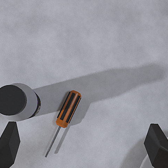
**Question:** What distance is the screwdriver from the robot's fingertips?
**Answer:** 16.2 centimetres.

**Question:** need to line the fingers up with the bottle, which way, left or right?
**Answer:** Left.

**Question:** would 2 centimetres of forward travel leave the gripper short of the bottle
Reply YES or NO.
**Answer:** YES.

